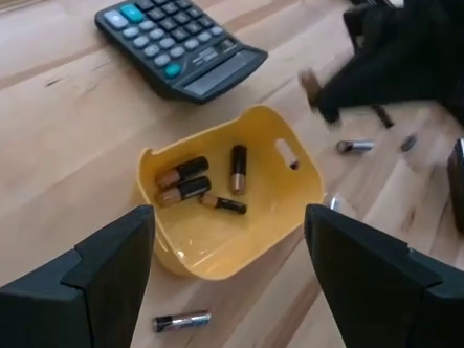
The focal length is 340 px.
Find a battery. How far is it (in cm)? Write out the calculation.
Pixel: (193, 320)
Endpoints: (154, 325), (209, 317)
Span in pixels = sqrt((209 - 154)^2 + (325 - 317)^2) = 56 px
Actual span: about 4.2 cm
Depth = focal length * actual span / span in pixels = 340 * 4.2 / 56 = 25.5 cm
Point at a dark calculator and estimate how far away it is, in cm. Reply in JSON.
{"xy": [193, 61], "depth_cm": 33.1}
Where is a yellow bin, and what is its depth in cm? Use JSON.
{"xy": [212, 241], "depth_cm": 29.3}
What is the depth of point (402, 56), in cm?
19.9
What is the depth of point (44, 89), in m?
0.286
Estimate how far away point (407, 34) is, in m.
0.202
